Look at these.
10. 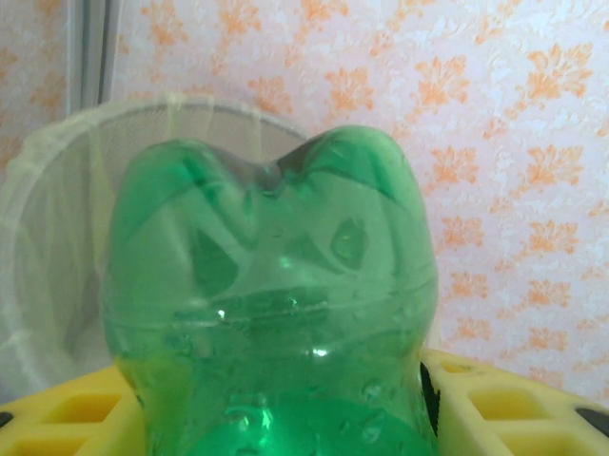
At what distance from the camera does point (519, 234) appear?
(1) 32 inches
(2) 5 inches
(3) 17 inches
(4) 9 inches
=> 3
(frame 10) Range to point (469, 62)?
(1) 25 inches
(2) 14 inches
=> 2
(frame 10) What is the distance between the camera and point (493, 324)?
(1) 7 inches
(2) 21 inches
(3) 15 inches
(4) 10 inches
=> 2
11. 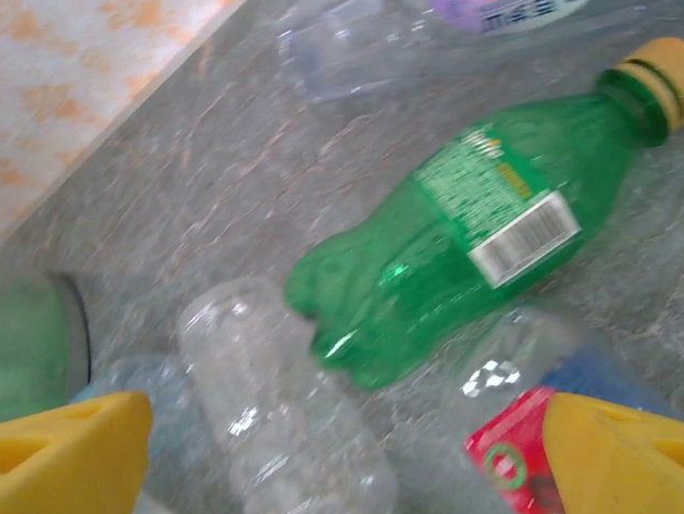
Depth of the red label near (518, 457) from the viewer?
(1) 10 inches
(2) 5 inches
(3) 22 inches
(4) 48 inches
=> 2
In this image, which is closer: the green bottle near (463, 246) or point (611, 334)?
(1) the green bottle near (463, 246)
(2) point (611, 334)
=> 1
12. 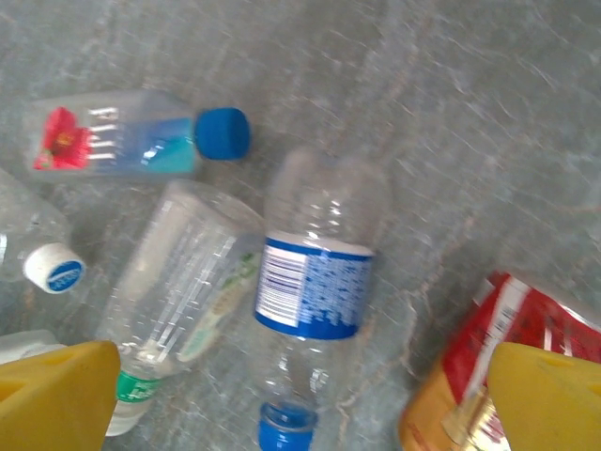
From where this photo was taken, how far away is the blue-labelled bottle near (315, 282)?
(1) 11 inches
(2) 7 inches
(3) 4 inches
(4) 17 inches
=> 2
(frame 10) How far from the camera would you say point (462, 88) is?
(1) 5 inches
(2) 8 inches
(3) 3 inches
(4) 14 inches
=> 4
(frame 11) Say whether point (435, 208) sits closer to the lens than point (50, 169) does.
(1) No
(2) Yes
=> 2
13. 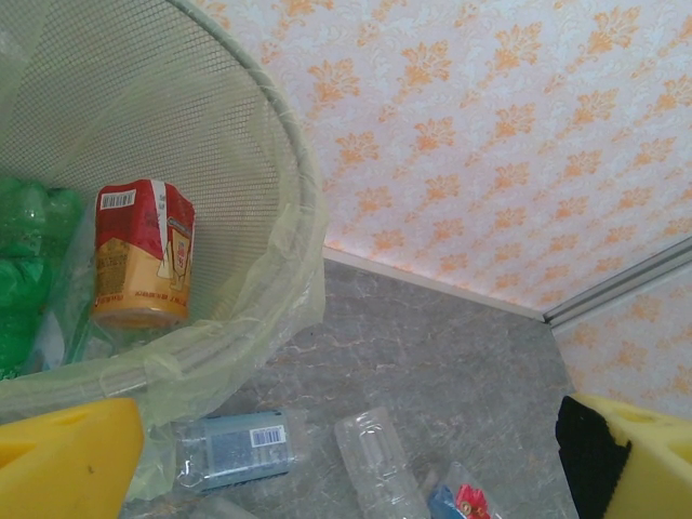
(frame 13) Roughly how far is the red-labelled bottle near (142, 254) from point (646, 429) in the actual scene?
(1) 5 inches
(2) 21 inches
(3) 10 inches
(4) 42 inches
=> 3
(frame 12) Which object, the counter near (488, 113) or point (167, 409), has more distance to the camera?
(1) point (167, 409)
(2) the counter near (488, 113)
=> 1
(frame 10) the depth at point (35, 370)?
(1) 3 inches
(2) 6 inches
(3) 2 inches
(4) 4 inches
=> 2
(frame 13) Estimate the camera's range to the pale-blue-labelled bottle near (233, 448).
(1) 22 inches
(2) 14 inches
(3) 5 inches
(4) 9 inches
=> 2
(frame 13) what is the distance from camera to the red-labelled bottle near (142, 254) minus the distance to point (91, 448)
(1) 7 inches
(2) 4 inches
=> 1
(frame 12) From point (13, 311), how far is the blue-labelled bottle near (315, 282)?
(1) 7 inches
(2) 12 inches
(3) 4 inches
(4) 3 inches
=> 2
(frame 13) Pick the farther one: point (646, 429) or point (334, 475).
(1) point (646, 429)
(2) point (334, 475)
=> 2
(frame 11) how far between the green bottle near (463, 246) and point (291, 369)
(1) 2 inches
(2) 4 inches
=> 2
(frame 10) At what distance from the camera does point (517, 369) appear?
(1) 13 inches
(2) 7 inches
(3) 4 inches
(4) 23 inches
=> 4
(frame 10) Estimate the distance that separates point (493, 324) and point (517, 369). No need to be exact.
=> 4 inches.
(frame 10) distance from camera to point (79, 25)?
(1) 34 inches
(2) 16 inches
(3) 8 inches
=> 2
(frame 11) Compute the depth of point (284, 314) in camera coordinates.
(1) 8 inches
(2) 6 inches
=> 1
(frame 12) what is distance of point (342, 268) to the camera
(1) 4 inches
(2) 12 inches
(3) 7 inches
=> 3
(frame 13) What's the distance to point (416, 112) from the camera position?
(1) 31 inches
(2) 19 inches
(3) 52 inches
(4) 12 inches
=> 2
